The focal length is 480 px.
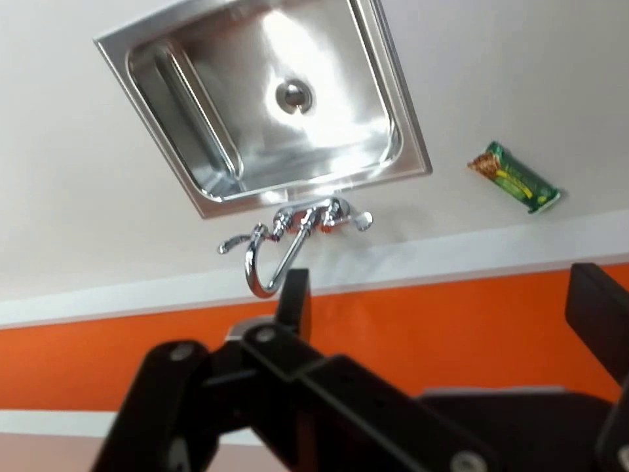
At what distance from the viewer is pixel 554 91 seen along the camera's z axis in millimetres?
633

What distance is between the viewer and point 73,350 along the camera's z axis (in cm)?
108.9

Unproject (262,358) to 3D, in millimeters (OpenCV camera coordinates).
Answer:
(-11, 27, 106)

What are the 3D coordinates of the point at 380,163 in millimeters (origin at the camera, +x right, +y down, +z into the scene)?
(112, -122, 800)

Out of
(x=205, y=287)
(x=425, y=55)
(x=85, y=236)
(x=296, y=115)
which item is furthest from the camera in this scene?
(x=85, y=236)

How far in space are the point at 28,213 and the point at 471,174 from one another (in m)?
1.00

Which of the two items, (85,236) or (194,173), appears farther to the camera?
(85,236)

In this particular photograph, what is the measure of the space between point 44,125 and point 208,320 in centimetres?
49.6

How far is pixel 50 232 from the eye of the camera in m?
1.17

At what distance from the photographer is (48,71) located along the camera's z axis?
0.89 metres

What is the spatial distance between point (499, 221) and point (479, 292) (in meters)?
0.14

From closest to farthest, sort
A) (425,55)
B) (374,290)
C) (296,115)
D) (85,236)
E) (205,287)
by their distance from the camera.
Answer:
(425,55) < (374,290) < (296,115) < (205,287) < (85,236)

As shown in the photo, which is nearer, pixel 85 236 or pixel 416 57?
pixel 416 57

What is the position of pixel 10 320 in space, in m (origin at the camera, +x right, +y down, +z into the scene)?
(-0.790, 0.221, 1.314)

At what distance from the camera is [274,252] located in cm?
97.9

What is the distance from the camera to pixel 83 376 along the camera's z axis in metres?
1.00

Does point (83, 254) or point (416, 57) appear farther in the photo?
point (83, 254)

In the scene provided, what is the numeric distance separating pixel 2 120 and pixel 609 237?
113.0 cm

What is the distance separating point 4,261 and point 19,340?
21.9cm

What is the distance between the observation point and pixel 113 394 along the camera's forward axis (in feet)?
3.01

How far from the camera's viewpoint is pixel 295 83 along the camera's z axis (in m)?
0.86

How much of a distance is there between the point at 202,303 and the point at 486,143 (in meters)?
0.63

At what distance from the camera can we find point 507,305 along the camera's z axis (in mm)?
673
